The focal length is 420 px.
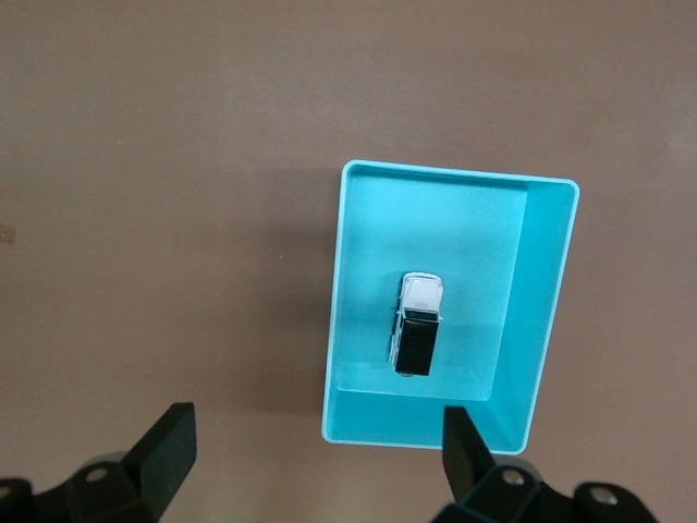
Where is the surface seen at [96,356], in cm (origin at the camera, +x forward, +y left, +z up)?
(56.6, 34.5, -12.7)

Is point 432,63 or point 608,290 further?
point 608,290

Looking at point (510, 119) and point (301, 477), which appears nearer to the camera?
point (510, 119)

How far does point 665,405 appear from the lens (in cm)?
59.0

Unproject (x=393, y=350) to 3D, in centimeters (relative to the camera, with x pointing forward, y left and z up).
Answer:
(53.6, -5.4, -11.1)

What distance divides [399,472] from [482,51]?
57.0cm

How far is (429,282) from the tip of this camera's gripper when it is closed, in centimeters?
36.6

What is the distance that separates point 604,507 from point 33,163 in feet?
2.079

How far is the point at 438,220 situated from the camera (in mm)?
529

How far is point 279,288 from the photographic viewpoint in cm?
54.7

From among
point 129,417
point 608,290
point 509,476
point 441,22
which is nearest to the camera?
point 509,476

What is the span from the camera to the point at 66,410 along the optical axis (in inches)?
22.98

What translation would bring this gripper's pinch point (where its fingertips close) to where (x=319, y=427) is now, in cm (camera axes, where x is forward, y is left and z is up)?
(43.0, 3.4, -17.2)

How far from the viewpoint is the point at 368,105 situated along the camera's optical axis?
1.632 feet

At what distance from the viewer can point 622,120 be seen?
0.503 meters

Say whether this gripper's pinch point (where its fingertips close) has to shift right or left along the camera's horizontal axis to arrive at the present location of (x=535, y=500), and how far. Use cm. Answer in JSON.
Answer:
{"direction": "right", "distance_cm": 5.4}

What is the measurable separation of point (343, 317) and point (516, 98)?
34.3 centimetres

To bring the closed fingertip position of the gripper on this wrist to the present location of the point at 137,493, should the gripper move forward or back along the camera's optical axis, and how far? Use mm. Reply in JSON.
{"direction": "back", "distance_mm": 54}

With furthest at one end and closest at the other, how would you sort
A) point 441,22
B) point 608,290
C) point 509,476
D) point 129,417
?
1. point 129,417
2. point 608,290
3. point 441,22
4. point 509,476

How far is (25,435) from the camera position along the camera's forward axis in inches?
23.31

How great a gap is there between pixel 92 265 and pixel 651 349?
29.66 inches

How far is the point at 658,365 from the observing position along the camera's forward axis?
0.576 meters

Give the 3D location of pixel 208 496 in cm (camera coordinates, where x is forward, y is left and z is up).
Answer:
(61.8, 21.1, -34.4)

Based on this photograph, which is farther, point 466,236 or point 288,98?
point 466,236

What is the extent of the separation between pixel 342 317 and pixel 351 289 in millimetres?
40

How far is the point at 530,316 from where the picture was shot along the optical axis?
492mm

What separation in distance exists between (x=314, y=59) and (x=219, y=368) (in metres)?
0.412
